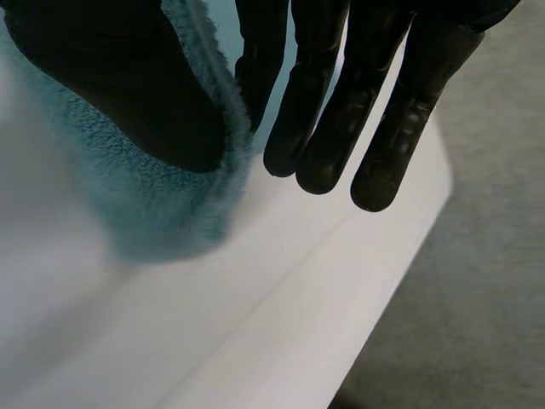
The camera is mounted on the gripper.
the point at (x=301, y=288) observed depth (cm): 30
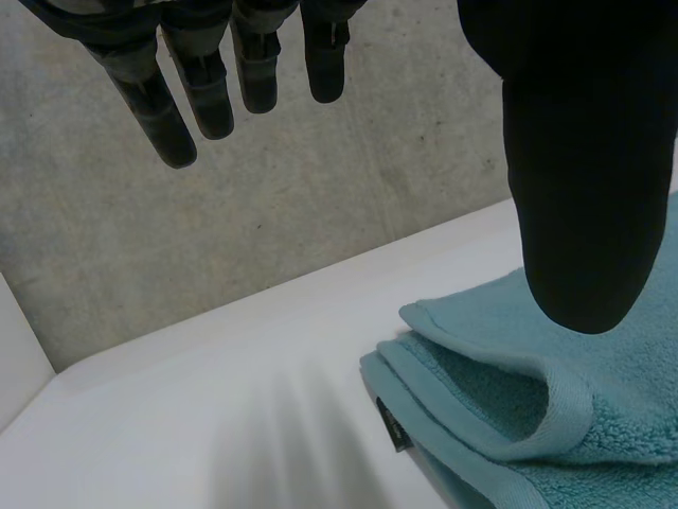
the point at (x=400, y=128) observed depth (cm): 69
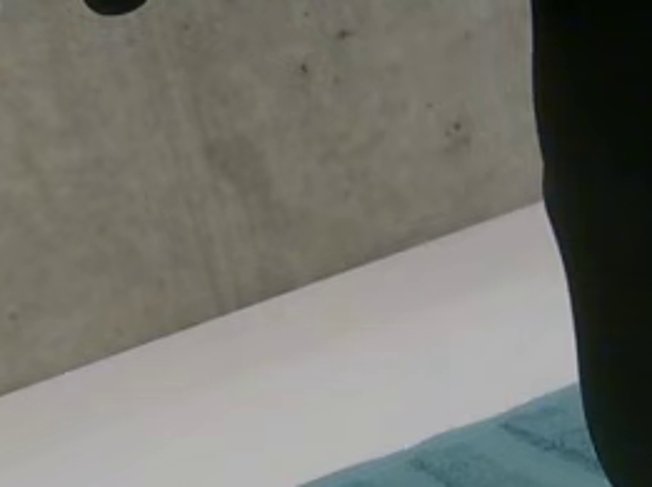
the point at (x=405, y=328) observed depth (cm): 64
